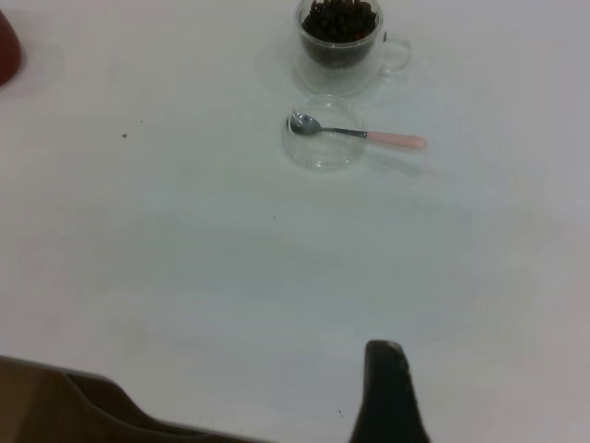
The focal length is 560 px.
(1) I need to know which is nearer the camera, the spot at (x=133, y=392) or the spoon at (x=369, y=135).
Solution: the spot at (x=133, y=392)
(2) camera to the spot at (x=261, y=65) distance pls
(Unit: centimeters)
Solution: approximately 65.4 cm
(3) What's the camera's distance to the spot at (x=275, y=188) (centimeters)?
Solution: approximately 56.8 cm
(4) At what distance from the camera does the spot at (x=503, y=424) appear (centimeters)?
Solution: approximately 44.8 cm
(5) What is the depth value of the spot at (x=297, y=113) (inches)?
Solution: approximately 24.0 in
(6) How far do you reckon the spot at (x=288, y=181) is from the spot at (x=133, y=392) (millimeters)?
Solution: approximately 247 mm
